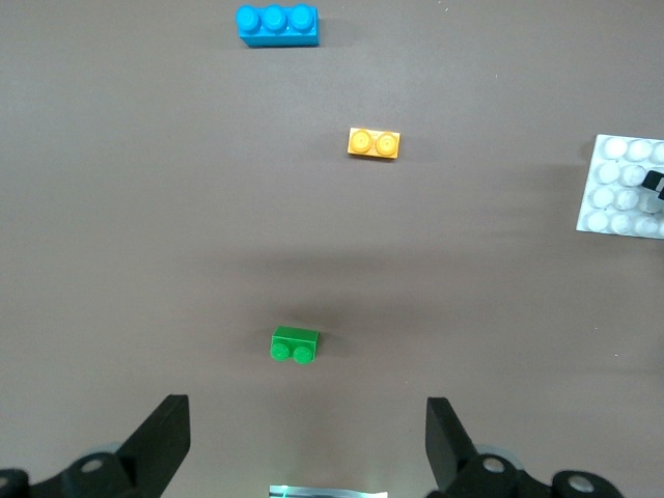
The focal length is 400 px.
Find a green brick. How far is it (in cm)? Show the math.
Pixel: (294, 342)
Endpoints: (272, 342), (315, 348)
Size in pixels = √((315 - 272)² + (348 - 342)²) = 43 px
True size ≈ 6.2 cm
Depth = focal length × true size / size in pixels = 400 × 6.2 / 43 = 57.7 cm
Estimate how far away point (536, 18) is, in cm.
49.2
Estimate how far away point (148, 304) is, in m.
0.607
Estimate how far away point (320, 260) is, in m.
0.577
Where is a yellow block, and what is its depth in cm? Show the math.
Pixel: (365, 142)
Endpoints: (348, 140), (398, 146)
Size in pixels = √((398 - 348)² + (146 - 140)²) = 50 px
True size ≈ 6.3 cm
Depth = focal length × true size / size in pixels = 400 × 6.3 / 50 = 50.4 cm
